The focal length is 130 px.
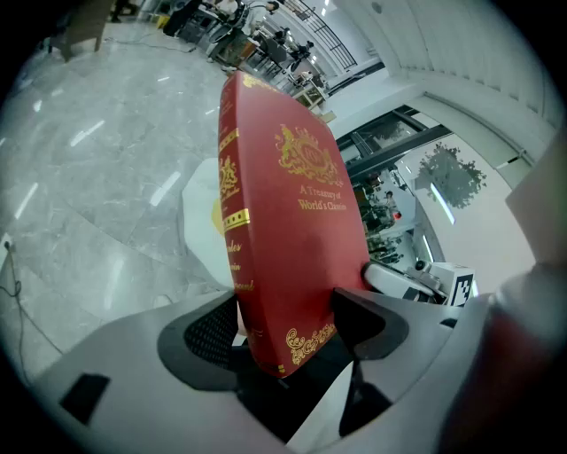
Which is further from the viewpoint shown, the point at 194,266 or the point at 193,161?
the point at 193,161

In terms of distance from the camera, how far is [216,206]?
2.396ft

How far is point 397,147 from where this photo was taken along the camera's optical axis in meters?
1.124

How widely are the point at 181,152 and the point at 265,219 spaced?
1.185m

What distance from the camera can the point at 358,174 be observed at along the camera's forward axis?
1505 mm

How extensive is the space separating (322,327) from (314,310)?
0.071ft

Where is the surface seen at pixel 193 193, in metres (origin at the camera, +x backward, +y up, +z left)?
(-0.649, 0.179, 0.492)

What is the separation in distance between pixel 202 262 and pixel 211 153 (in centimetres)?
94.0

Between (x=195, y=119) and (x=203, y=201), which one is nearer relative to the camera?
(x=203, y=201)

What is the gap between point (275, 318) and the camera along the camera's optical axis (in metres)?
0.084

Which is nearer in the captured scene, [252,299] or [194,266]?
[252,299]

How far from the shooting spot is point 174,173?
0.741 metres

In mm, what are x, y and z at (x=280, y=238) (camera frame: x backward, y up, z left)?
(-101, -9, 2)

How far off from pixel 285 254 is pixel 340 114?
2890mm

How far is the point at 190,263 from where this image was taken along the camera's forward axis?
2.194ft

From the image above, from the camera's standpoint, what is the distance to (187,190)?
24.81 inches

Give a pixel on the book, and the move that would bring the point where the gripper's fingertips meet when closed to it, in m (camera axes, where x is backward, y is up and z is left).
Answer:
[284,222], offset (0.004, 0.057, 0.006)

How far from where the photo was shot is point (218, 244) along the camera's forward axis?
700mm
